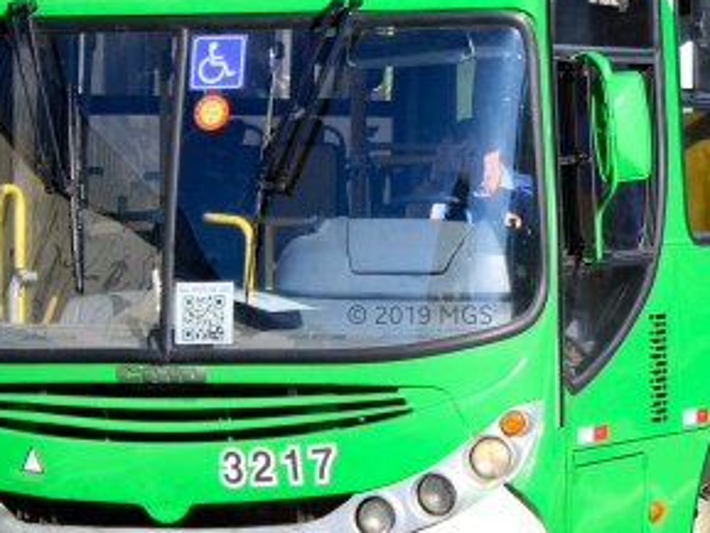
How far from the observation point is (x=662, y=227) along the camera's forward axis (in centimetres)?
1001

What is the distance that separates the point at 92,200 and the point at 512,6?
1549mm

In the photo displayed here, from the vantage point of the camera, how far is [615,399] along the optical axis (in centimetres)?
954

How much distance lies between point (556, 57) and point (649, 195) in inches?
37.7

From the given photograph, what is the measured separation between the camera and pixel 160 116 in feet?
30.1

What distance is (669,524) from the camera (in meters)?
9.99

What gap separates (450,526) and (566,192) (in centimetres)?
121

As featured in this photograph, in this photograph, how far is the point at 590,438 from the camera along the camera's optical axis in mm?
9331

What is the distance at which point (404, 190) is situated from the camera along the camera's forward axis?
8.98 meters

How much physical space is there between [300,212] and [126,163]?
0.66 meters

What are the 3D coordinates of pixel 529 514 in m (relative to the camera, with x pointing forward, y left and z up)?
(8.89, -0.56, -0.80)

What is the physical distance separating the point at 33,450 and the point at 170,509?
1.82ft

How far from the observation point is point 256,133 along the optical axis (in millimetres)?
9080

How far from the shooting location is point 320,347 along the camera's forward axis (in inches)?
350

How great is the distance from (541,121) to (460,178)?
0.34 metres

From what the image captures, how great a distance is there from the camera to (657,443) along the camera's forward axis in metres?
9.89

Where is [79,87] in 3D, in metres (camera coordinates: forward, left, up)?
(9.43, 0.93, 0.61)

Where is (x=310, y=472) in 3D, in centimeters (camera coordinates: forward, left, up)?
(885, 14, -66)
